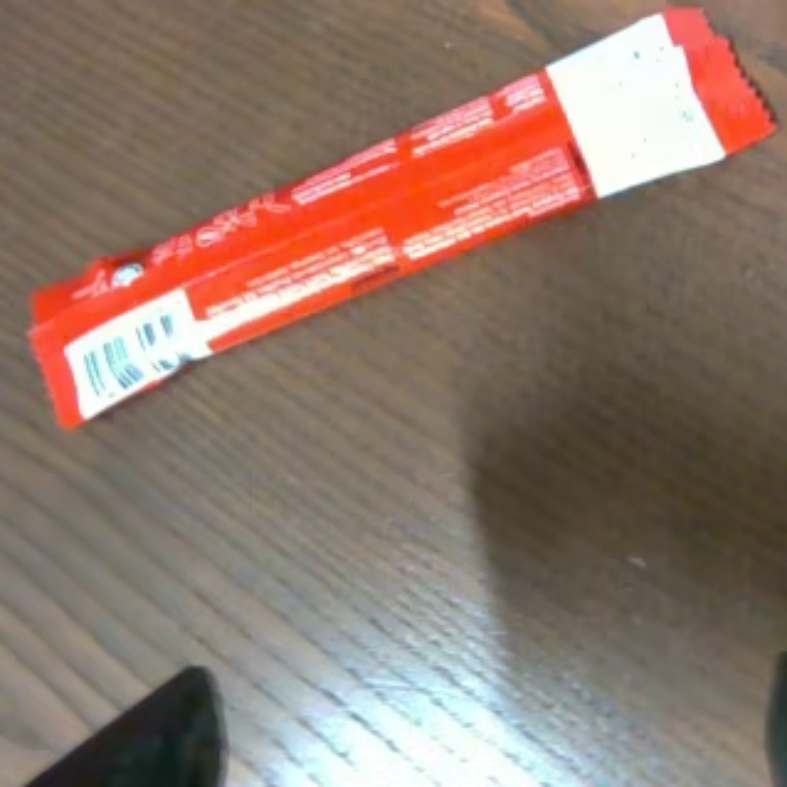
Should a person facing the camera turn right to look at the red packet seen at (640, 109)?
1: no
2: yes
1

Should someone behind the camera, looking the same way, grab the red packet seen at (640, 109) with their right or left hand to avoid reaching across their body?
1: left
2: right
2

